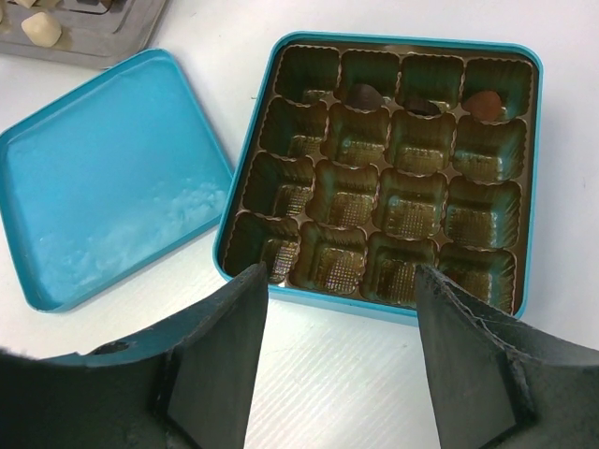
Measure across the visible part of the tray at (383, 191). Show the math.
Actual span ~ 18.0 cm
Opposite edges: (239, 166), (533, 184)
Span in pixels = sqrt((533 - 239)**2 + (184 - 166)**2) = 295 px
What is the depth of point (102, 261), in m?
0.316
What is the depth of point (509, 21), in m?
0.331
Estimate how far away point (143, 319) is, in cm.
30.0
